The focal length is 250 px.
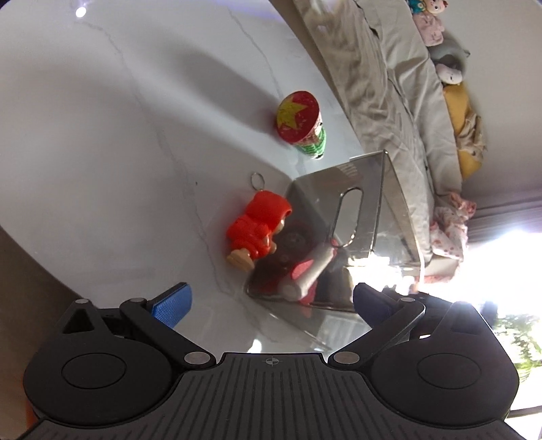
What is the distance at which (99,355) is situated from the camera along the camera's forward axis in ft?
0.170

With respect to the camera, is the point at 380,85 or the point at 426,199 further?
the point at 426,199

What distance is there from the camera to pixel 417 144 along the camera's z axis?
1.230 meters

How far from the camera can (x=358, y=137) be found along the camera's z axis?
1.005 meters

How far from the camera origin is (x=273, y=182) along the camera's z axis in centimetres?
33.8

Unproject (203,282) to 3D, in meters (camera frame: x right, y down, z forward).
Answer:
(-0.067, 0.060, 0.242)

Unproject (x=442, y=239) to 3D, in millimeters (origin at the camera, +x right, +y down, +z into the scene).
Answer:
(1065, 105, 1309)

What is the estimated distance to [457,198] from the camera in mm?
1495

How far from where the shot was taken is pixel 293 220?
0.989 feet

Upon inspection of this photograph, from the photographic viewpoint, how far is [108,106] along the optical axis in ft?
0.578

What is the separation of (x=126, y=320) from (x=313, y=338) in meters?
0.345

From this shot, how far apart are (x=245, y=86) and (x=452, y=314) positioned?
0.344 metres

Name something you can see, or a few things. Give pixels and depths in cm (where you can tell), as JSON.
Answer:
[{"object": "clear plastic bin", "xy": [386, 203]}, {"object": "red hooded figure keychain", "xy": [259, 230], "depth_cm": 25.4}, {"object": "yellow star lid", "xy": [300, 122], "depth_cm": 31.2}, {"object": "white marble table", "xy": [102, 135], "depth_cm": 17.4}]

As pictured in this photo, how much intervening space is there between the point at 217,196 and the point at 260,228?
0.059 m

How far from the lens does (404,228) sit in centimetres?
38.0

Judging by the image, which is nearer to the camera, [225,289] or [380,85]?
[225,289]

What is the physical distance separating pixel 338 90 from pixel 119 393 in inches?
41.05

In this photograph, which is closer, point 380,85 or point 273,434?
point 273,434
